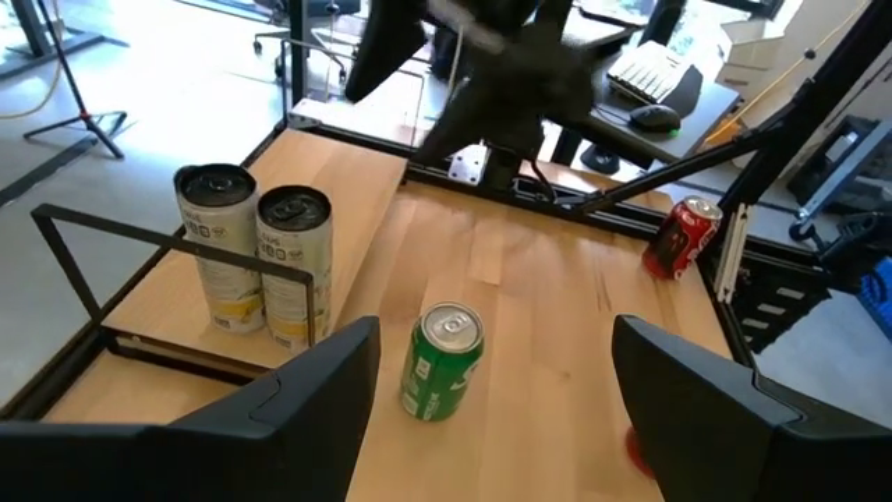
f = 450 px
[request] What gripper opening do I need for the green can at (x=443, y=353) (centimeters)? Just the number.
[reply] 5.8
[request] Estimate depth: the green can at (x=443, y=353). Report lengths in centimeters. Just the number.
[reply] 36.9
